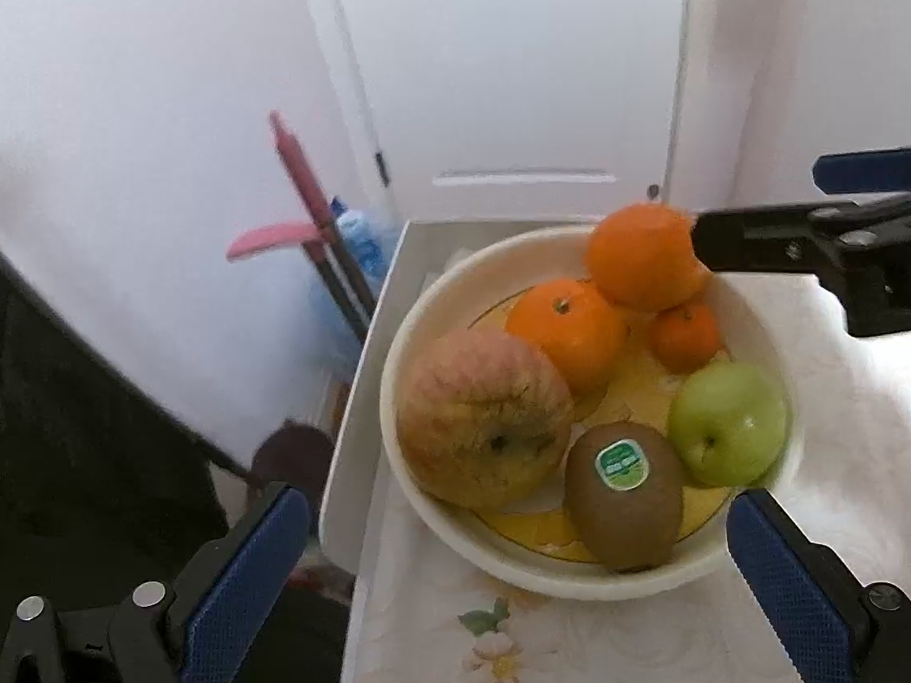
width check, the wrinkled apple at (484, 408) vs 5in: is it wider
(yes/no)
No.
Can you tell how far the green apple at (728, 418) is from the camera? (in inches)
In camera coordinates, the green apple at (728, 418) has a depth of 7.2in.
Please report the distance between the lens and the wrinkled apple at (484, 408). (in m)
Seen from the camera, the wrinkled apple at (484, 408) lies at a depth of 0.168m.
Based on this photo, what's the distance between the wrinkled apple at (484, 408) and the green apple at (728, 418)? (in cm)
The estimated distance from the green apple at (728, 418) to the wrinkled apple at (484, 408) is 9.5cm.
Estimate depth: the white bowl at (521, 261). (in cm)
Seen from the camera, the white bowl at (521, 261) lies at a depth of 27.5cm.
